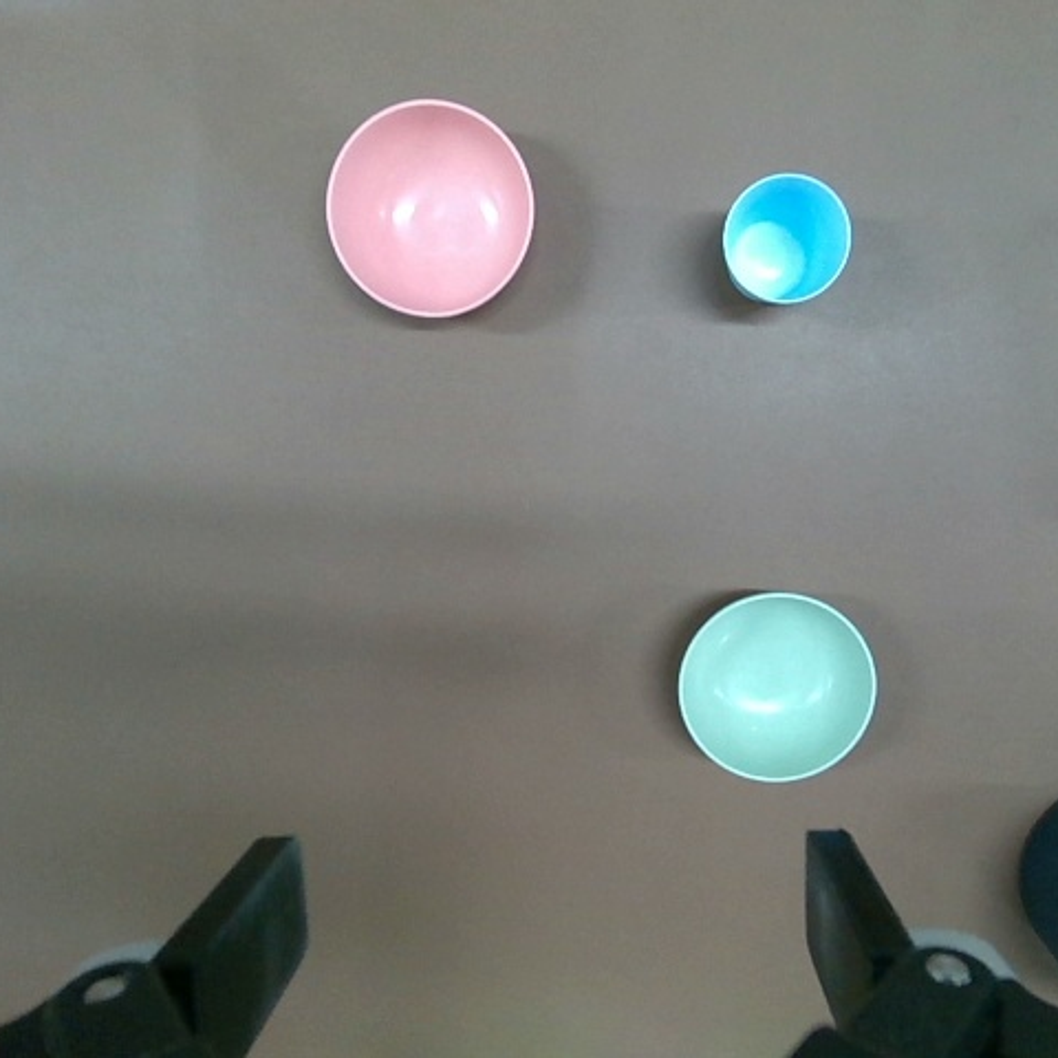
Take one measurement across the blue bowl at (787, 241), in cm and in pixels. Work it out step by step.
Real size ~ 8.5 cm
Endpoints: (786, 175), (786, 303)
Size in pixels = 303 - 175 = 128 px
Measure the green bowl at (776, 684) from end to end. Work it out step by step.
Real size ~ 13.9 cm
Endpoints: (679, 687), (876, 687)
Size in pixels = 876 - 679 = 197 px
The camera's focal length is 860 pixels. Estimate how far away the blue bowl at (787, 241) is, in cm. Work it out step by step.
Depth = focal length * real size / size in pixels = 860 * 8.5 / 128 = 57.1 cm
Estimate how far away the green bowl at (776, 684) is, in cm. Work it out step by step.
Depth = focal length * real size / size in pixels = 860 * 13.9 / 197 = 60.7 cm
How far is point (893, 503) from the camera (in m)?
0.617
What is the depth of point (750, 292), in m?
0.549
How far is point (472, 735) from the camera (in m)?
0.653
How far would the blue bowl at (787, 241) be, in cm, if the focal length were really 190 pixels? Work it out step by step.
Depth = focal length * real size / size in pixels = 190 * 8.5 / 128 = 12.6 cm
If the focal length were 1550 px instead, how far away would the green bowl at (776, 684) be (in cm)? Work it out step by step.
Depth = focal length * real size / size in pixels = 1550 * 13.9 / 197 = 109.4 cm
